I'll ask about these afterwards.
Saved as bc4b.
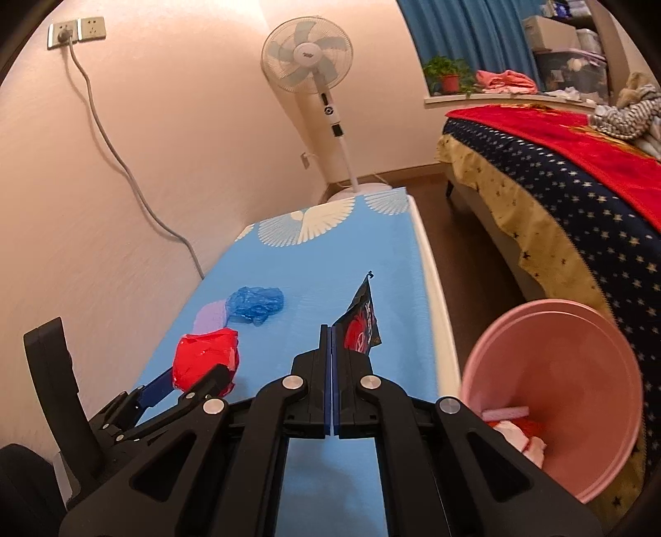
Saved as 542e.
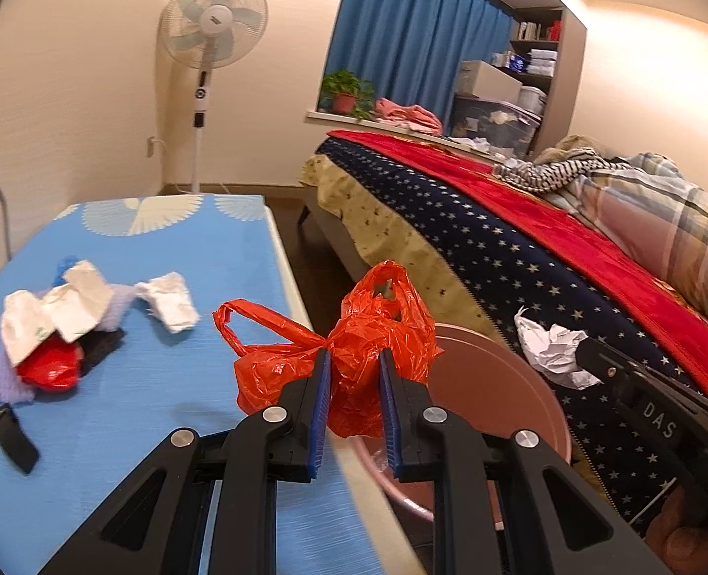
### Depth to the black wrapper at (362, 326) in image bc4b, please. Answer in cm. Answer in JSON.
{"value_cm": 15.5}

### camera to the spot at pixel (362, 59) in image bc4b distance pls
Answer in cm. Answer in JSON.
{"value_cm": 106.3}

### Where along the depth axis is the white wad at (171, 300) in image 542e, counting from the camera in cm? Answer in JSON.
{"value_cm": 26.4}

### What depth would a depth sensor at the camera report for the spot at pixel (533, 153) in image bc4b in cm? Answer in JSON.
{"value_cm": 31.7}

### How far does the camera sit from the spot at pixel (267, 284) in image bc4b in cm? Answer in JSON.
{"value_cm": 44.4}

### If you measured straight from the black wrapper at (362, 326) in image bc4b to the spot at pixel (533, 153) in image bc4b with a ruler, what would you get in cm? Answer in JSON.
{"value_cm": 46.4}

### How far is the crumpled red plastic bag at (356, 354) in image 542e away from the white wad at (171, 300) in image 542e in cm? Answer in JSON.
{"value_cm": 23.2}

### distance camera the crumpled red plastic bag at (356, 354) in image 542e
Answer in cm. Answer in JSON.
{"value_cm": 12.2}

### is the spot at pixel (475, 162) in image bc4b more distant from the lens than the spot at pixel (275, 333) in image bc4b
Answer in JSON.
{"value": true}

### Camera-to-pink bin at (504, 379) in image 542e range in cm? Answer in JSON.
{"value_cm": 34.0}

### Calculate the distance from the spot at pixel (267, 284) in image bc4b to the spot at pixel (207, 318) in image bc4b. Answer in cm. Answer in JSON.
{"value_cm": 12.5}

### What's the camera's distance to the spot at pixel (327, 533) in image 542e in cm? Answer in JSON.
{"value_cm": 14.1}

